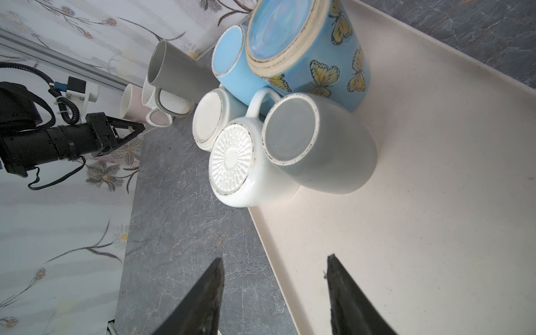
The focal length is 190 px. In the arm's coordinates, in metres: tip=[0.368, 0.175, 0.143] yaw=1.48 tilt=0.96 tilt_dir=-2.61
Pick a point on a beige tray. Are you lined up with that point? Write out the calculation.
Beige tray: at (420, 202)
Going straight down, the gripper lands at: (355, 244)
Gap right in the image ≈ 0.059 m
Gap up in the image ≈ 0.036 m
Image right, in the arm's axes = (cos(yaw), sin(yaw)) = (cos(1.48), sin(1.48)) = (0.091, 0.996)
Image up, in the arm's axes = (-sin(yaw), cos(yaw)) = (-0.996, 0.091)
Move = gap right × image right + gap up × image up = 0.059 × (0.091, 0.996) + 0.036 × (-0.996, 0.091) = (-0.030, 0.062) m
New position = tip + move = (0.368, 0.175) + (-0.030, 0.062) = (0.338, 0.237) m
Length of the move = √((-0.030)² + 0.062²) = 0.069 m
Lined up (within 0.02 m)? 0.069 ≥ 0.02, so no
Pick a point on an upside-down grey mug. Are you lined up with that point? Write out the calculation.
Upside-down grey mug: at (318, 145)
Going straight down, the gripper lands at: (355, 244)
Gap right in the image ≈ 0.015 m (measured in the arm's xy plane; from this camera angle, the point appears left of the landing spot)
Gap up in the image ≈ 0.068 m
Image right, in the arm's axes = (cos(yaw), sin(yaw)) = (cos(1.48), sin(1.48)) = (0.091, 0.996)
Image up, in the arm's axes = (-sin(yaw), cos(yaw)) = (-0.996, 0.091)
Move = gap right × image right + gap up × image up = 0.015 × (0.091, 0.996) + 0.068 × (-0.996, 0.091) = (-0.066, 0.021) m
New position = tip + move = (0.368, 0.175) + (-0.066, 0.021) = (0.302, 0.196) m
Length of the move = √((-0.066)² + 0.021²) = 0.069 m
Lined up (within 0.02 m)? 0.069 ≥ 0.02, so no
